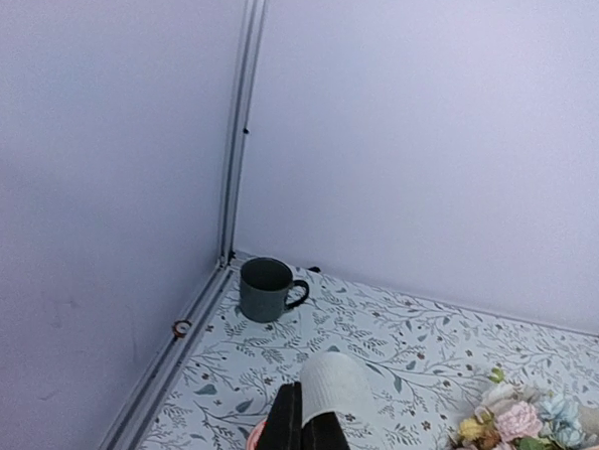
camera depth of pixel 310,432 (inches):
2.8
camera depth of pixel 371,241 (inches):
27.9
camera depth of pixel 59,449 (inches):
10.8
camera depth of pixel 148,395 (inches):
17.6
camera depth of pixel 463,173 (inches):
23.7
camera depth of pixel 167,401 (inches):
16.9
